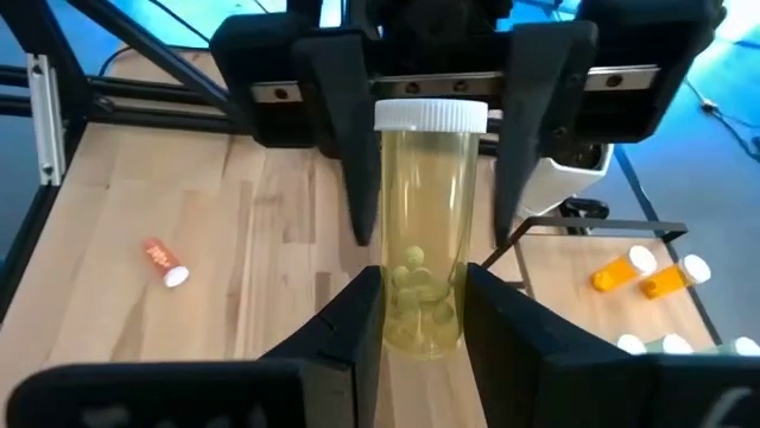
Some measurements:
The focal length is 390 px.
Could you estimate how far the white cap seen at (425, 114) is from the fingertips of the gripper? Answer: 4.6 centimeters
